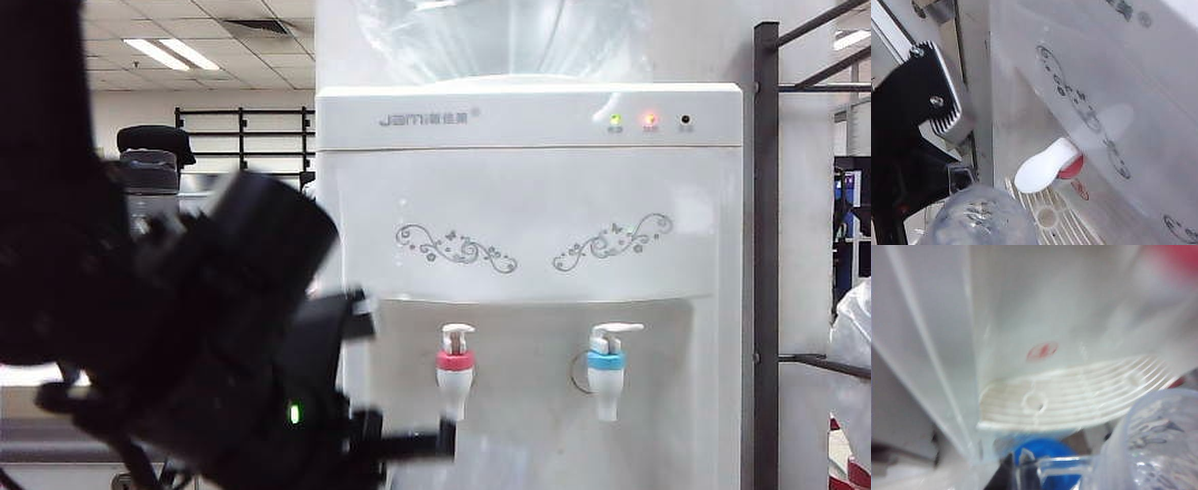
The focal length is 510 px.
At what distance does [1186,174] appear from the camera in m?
0.227

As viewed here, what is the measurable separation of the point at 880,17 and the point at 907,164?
0.357m

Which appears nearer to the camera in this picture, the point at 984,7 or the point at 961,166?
the point at 961,166

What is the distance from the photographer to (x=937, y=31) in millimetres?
498

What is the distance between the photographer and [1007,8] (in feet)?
0.946

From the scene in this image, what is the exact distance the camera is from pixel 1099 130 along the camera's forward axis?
27.5 cm

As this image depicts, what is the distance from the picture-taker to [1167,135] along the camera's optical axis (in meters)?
0.222

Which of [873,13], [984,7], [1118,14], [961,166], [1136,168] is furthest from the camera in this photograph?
[873,13]

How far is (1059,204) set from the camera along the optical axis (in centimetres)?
52.9

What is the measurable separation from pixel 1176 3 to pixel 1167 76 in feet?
0.109

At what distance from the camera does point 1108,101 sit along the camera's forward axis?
0.249m

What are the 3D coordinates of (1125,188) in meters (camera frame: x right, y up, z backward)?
(0.050, -0.036, -0.288)

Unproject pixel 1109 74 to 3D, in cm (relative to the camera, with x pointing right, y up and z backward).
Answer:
(3.4, 2.2, -23.3)

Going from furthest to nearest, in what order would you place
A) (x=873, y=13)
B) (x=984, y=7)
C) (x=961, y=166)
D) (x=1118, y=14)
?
(x=873, y=13), (x=984, y=7), (x=961, y=166), (x=1118, y=14)

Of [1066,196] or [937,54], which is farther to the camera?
[1066,196]

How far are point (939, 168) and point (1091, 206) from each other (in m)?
0.168

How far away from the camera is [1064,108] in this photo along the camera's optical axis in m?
0.297

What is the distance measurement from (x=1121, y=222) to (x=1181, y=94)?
26.6 centimetres

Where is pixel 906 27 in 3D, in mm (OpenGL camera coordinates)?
(-160, 118, -617)

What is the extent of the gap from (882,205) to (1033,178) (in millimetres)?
104

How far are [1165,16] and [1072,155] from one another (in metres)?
0.157

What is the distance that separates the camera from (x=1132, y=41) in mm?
203

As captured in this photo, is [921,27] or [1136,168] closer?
[1136,168]
